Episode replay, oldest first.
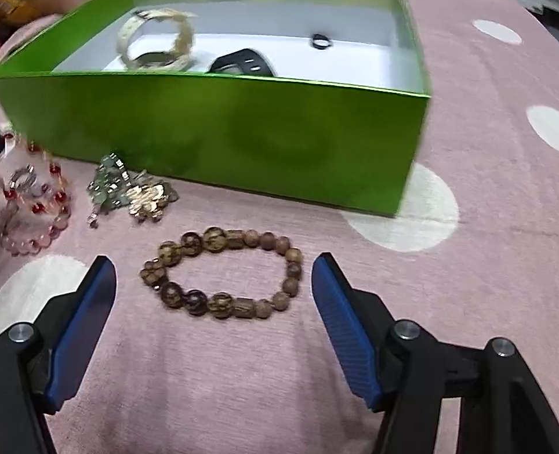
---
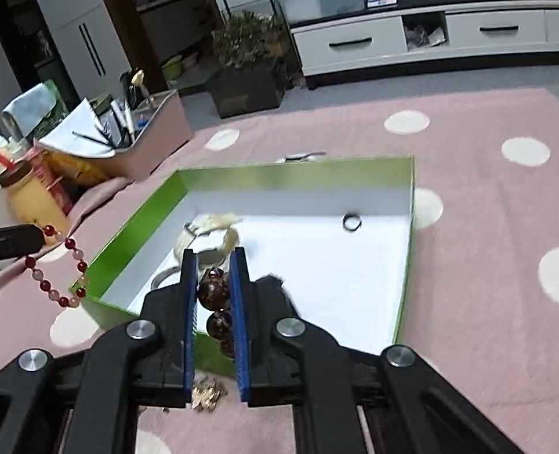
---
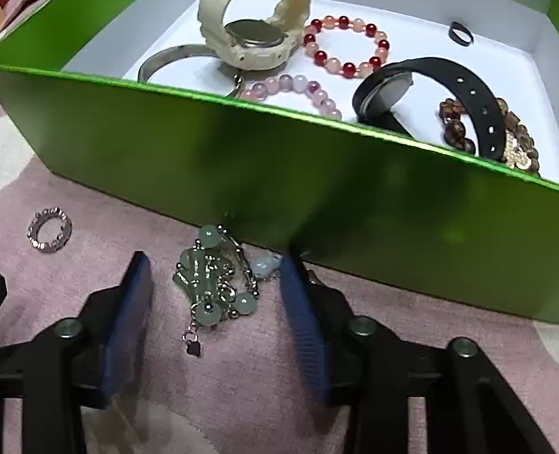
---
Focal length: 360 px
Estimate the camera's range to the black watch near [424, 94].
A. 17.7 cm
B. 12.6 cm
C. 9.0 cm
A.
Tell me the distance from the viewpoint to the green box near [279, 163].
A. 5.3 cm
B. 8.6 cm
B.
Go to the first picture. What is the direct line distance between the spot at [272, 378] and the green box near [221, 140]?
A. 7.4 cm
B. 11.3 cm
B.
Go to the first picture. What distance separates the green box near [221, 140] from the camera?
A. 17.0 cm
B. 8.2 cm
A.
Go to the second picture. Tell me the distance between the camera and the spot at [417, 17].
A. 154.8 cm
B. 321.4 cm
A.
